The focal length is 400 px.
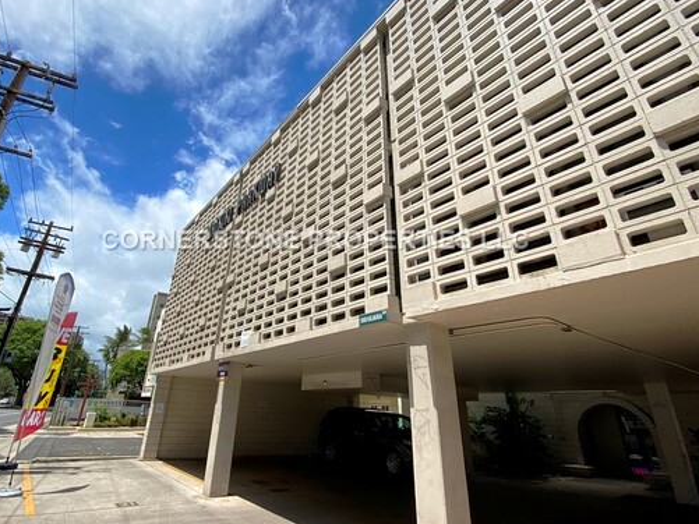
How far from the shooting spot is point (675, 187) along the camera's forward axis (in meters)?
3.13

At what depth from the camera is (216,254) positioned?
10.7 m

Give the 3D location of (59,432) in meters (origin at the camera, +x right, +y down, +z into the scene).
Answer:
(-14.88, 8.68, 19.57)

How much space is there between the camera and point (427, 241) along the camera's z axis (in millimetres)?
4754

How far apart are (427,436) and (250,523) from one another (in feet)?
12.7

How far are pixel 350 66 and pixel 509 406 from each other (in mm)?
12261

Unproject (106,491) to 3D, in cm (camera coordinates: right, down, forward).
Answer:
(-482, 450, 770)

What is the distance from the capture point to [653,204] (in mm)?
3465

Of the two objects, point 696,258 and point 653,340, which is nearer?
point 696,258

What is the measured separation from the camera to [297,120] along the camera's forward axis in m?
8.92

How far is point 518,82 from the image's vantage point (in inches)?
172

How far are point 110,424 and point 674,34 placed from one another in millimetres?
28221

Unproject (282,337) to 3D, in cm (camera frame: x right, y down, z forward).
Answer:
(-114, 124, 659)

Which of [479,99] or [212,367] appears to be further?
[212,367]

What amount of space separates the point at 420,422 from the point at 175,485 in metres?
7.03

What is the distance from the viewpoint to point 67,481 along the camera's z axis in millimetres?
8258

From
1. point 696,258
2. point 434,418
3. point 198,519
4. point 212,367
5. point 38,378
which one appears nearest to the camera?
point 696,258

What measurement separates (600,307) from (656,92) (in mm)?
1983

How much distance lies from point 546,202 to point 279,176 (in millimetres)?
6168

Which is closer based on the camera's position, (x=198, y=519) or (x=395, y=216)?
(x=395, y=216)

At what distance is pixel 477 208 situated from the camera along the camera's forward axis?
14.0ft

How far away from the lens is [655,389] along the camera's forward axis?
1044 cm

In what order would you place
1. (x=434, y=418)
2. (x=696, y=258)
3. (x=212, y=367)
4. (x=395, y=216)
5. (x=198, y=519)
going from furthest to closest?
(x=212, y=367)
(x=198, y=519)
(x=395, y=216)
(x=434, y=418)
(x=696, y=258)
